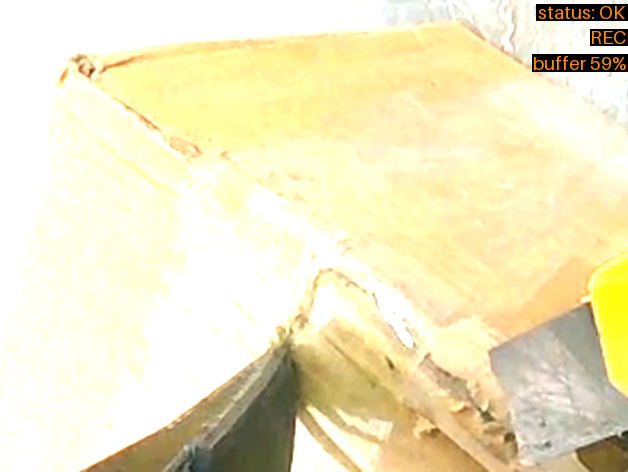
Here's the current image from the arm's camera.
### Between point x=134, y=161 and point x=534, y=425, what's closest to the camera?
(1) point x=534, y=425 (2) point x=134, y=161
1

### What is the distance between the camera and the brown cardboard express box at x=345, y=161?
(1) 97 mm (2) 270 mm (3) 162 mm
3

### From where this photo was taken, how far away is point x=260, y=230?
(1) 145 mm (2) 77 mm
1

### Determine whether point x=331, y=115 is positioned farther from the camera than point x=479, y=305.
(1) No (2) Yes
2

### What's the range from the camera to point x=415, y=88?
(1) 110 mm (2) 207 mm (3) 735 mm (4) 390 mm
2

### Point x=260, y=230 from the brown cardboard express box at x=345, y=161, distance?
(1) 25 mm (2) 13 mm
1

